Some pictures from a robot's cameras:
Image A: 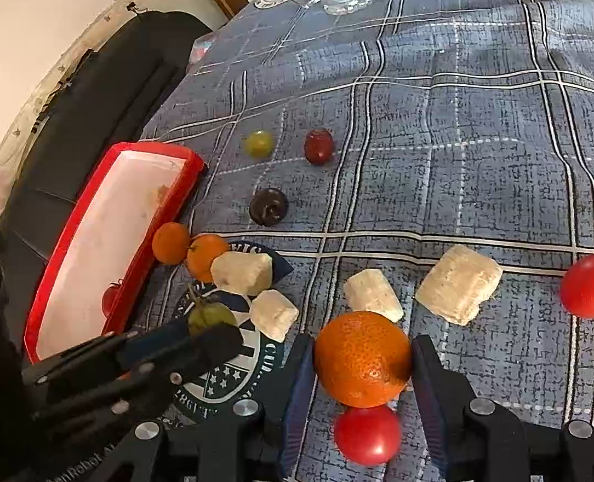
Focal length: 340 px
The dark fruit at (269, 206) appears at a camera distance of 23 cm.
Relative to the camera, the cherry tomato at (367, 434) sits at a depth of 13 cm.
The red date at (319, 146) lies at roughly 24 cm from the camera.
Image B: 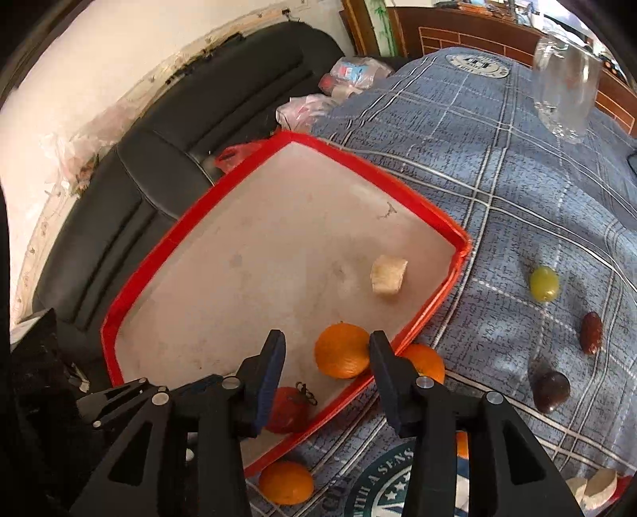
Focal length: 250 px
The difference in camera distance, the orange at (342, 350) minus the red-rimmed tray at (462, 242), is -4 cm.
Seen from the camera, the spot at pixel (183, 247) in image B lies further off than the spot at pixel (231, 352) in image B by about 4 cm.
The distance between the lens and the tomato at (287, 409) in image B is 12 cm.
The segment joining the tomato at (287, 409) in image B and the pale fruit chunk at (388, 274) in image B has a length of 10 cm.
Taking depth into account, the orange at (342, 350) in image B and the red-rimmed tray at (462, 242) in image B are 10 cm apart.
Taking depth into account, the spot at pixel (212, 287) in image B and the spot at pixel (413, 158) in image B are 21 cm apart.
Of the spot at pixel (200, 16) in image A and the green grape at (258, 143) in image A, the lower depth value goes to the green grape at (258, 143) in image A.
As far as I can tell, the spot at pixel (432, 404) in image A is 8 cm from the camera.
